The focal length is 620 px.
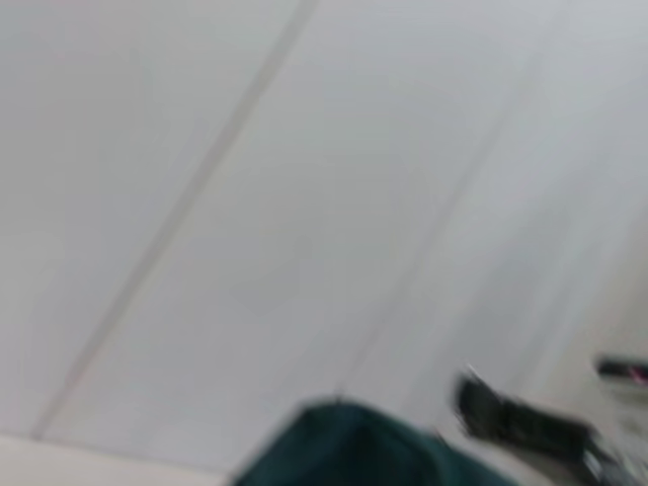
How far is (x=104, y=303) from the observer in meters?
0.502

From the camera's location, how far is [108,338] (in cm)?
52.0

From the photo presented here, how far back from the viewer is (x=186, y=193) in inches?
20.32

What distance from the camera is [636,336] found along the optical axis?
5.540 feet

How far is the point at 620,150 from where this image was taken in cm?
119.9

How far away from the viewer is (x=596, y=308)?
1.531 metres

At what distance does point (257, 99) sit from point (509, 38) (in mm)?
396

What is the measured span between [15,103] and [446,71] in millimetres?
468

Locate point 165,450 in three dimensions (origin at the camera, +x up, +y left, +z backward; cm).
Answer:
(-20.6, 15.3, -62.7)

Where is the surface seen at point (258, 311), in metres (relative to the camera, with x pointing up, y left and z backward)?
(-0.068, 0.061, -0.639)

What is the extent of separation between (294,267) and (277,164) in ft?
0.410

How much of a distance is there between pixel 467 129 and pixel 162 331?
1.498 feet

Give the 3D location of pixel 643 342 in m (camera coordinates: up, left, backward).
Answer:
(-0.262, -0.877, -1.678)

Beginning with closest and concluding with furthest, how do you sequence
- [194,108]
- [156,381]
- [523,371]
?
[194,108] < [156,381] < [523,371]

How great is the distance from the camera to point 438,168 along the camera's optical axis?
77.1 centimetres

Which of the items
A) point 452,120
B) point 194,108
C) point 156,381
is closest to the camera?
point 194,108

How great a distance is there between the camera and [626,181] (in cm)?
129.9

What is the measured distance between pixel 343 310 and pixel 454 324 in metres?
0.305

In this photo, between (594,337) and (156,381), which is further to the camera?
(594,337)

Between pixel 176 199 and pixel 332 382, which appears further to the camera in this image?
pixel 332 382

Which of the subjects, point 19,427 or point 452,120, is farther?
point 452,120

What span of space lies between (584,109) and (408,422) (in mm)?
580

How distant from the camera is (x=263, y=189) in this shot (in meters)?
0.576
